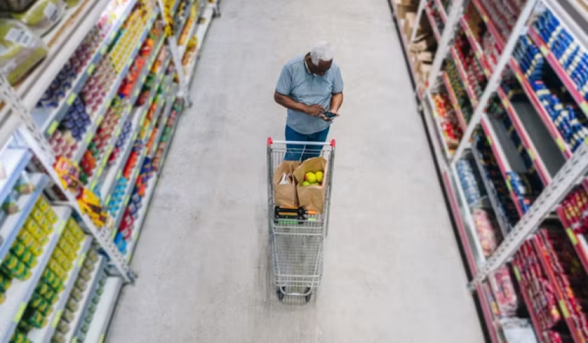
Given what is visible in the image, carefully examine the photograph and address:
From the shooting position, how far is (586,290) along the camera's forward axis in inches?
96.1

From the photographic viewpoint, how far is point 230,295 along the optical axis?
3.27 metres

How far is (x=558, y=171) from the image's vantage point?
7.91 ft

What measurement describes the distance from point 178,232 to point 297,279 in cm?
132

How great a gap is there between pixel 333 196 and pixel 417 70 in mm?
2387

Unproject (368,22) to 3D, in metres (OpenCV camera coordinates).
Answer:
(1.29, -2.59, 6.75)

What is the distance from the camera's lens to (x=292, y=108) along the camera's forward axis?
3068mm

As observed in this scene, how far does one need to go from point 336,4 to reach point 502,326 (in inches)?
241

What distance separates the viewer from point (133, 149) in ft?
12.1

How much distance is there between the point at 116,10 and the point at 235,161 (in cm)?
186

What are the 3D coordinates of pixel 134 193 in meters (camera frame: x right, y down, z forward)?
(-1.50, 0.21, 3.67)

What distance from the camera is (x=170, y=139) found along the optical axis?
4.51 meters

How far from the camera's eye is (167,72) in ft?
14.8

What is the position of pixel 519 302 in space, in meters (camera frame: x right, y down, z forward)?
(1.73, 1.00, 2.98)

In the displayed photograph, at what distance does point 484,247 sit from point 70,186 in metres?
3.22

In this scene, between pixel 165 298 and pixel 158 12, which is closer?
pixel 165 298

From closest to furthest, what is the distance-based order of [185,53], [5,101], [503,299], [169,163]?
[5,101] < [503,299] < [169,163] < [185,53]

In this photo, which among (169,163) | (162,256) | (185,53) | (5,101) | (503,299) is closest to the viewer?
(5,101)

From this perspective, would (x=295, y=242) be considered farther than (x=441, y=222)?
No

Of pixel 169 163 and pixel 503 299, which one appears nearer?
pixel 503 299

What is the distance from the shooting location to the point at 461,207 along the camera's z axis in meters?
3.64

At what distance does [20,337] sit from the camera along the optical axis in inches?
88.2

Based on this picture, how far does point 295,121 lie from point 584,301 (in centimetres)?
234
